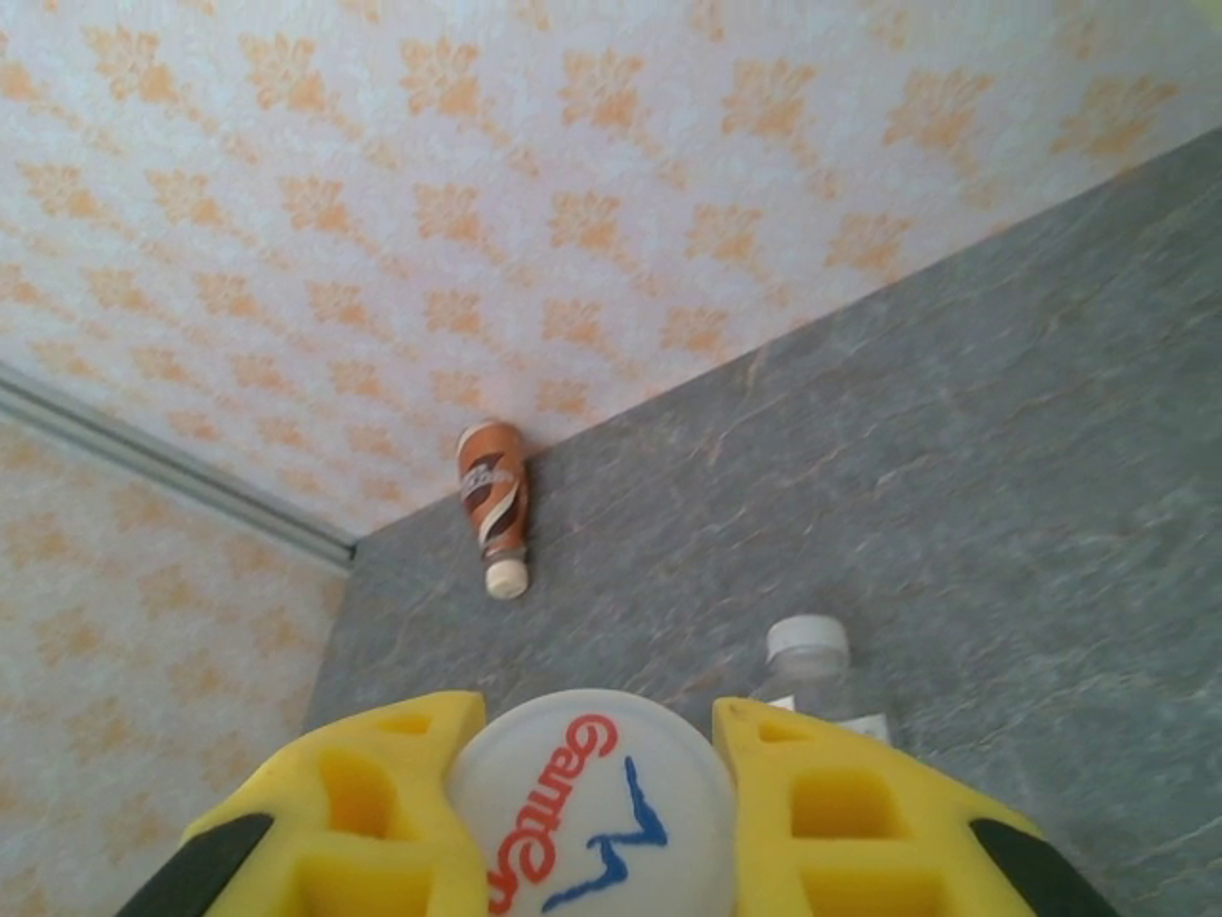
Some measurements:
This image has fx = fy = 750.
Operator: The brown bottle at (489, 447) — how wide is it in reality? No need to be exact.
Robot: 5 cm
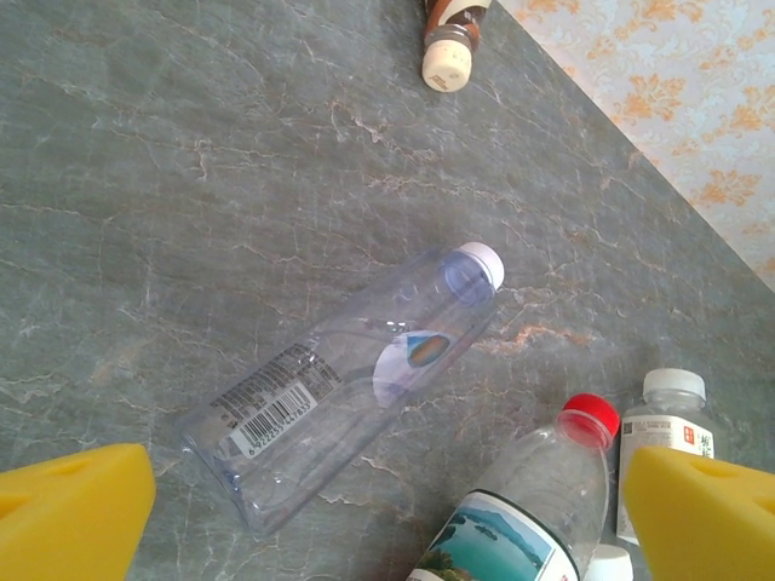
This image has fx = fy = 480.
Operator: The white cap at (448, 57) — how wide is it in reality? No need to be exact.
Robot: 3 cm
